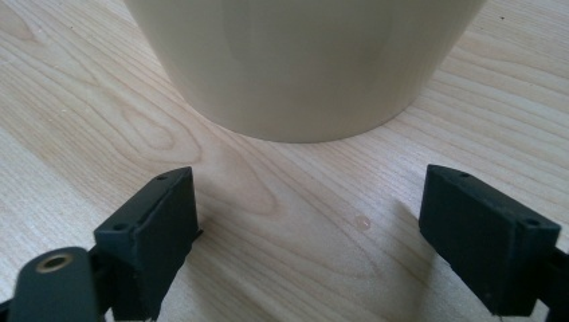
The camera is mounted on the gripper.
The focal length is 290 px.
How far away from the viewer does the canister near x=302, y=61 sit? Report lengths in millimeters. 76 mm
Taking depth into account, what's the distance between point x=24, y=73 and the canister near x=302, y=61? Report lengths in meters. 0.139 m
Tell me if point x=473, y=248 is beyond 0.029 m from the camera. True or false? true
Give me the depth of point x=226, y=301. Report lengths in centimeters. 8.9 cm
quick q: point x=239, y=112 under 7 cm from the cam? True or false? false
